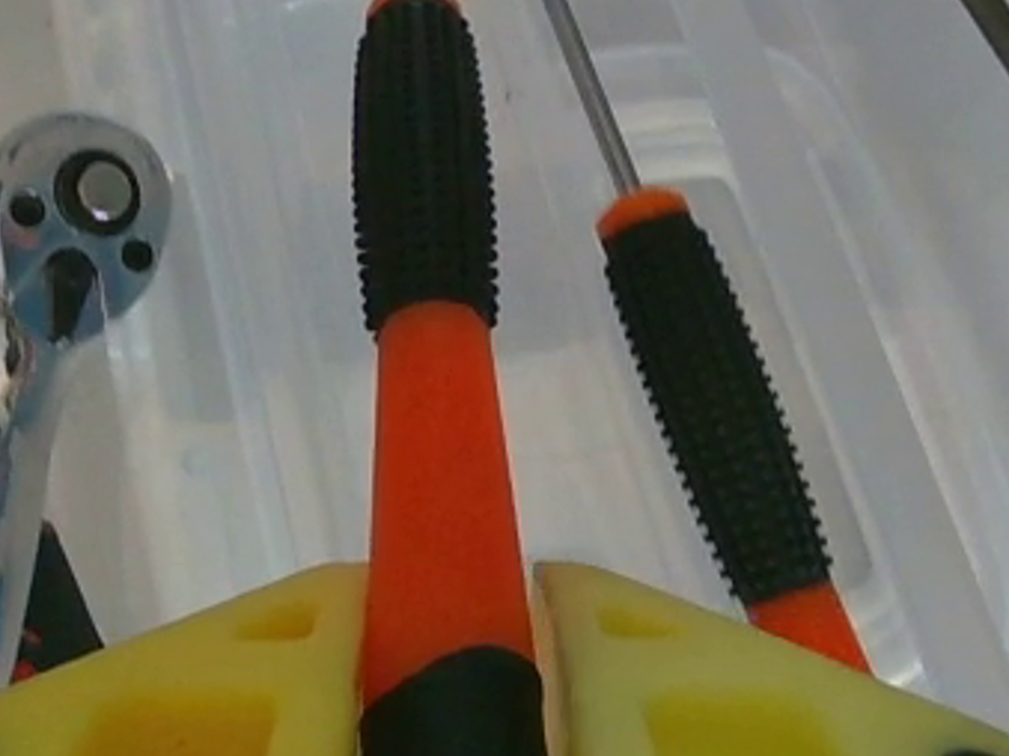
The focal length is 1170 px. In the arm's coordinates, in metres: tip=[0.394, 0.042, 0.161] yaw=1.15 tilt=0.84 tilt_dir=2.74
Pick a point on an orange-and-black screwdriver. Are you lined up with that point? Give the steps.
Orange-and-black screwdriver: at (430, 239)
Spot straight below the gripper: (460, 626)
Offset right in the picture ~ -0.003 m
Offset up in the picture ~ 0.033 m
Picture right, in the arm's axes = (cos(yaw), sin(yaw)) = (cos(1.15), sin(1.15)) = (0.408, 0.913)
Picture up, in the arm's axes = (-sin(yaw), cos(yaw)) = (-0.913, 0.408)
Move = offset right * picture right + offset up * picture up = -0.003 * (0.408, 0.913) + 0.033 * (-0.913, 0.408) = (-0.031, 0.011) m
New position = tip + move = (0.394, 0.042) + (-0.031, 0.011) = (0.363, 0.053) m
Distance to move = sqrt((-0.031)**2 + 0.011**2) = 0.033 m
Lined up (within 0.02 m)? 0.033 >= 0.02, so no
